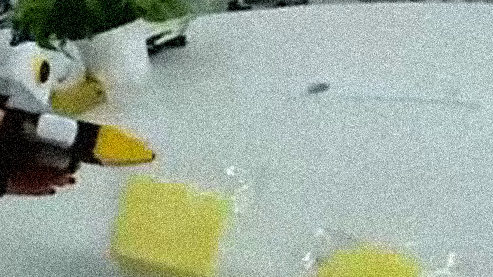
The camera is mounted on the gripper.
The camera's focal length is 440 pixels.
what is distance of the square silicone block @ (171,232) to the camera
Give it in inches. 14.4
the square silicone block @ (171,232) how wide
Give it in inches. 3.7
